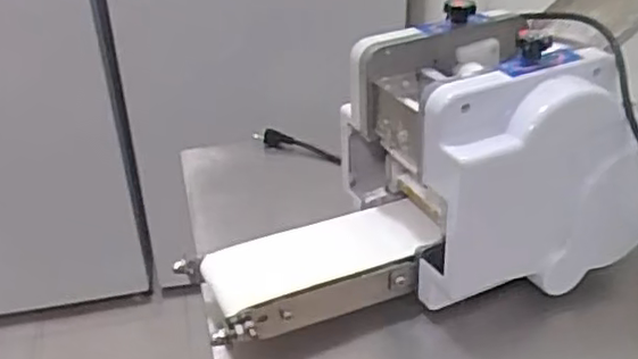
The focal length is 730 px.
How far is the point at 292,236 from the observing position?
849 mm

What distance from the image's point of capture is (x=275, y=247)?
84.3 centimetres

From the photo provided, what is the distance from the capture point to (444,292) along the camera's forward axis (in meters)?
0.811

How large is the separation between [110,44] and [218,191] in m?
0.883

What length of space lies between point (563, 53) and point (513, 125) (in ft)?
0.355

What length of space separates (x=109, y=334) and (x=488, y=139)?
159.2 centimetres

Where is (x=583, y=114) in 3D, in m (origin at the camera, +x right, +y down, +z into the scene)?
(0.270, -0.067, 0.737)

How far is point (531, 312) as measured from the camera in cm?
84.2

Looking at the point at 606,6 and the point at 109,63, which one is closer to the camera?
the point at 606,6

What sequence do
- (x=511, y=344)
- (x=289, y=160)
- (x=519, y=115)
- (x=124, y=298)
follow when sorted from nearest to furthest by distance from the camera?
(x=519, y=115) < (x=511, y=344) < (x=289, y=160) < (x=124, y=298)

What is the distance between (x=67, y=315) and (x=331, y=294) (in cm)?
151.0

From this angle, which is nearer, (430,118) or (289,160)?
(430,118)

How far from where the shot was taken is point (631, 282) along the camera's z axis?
85.2 centimetres

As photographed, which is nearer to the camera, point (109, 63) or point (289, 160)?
point (289, 160)

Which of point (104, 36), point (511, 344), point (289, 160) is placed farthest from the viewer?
point (104, 36)

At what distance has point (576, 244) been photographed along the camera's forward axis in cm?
81.3

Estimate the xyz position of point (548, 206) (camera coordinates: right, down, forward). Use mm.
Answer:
(244, 28, 769)

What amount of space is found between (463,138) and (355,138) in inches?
7.94

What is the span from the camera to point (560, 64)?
75.9 cm

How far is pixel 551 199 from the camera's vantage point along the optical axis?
764mm

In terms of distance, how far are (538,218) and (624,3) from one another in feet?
1.008

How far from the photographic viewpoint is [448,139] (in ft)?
2.428

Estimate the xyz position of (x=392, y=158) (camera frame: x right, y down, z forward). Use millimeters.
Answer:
(88, -25, 868)
